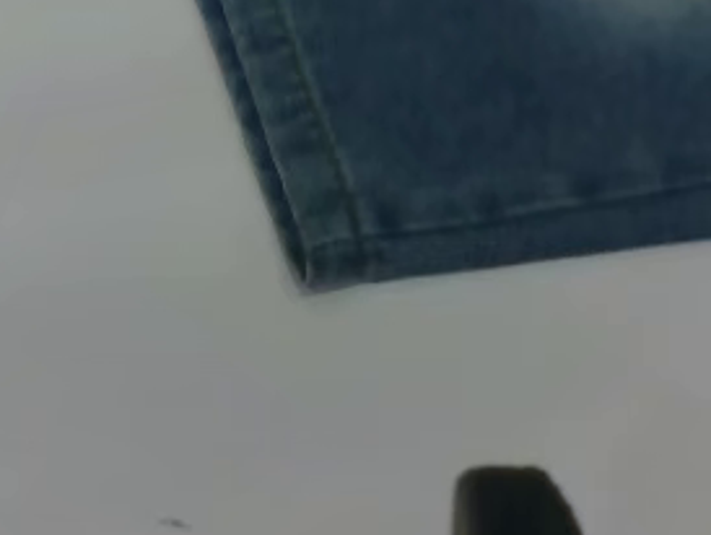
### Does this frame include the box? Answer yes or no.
no

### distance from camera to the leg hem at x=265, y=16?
~44.7cm

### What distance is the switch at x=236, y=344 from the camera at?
not found

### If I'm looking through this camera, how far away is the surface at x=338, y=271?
~40.8cm

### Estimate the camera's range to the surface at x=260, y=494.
~37.8cm

